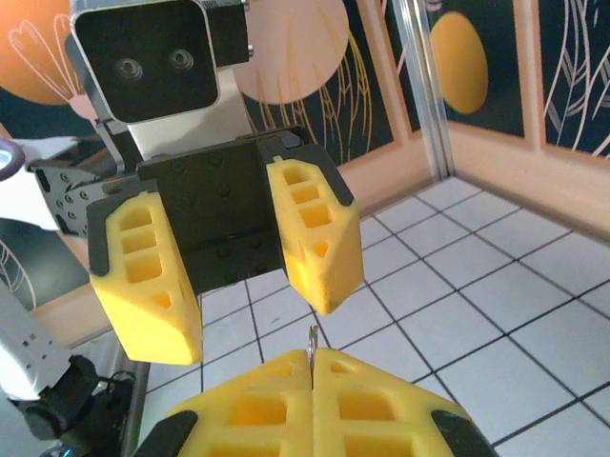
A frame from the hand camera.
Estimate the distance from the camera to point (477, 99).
The camera is separated from point (477, 99) by 67.0 cm.
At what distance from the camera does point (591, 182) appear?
As far as I can tell, point (591, 182) is 52.0 cm from the camera.
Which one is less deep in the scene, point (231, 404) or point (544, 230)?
Checking point (231, 404) against point (544, 230), the one with less depth is point (231, 404).
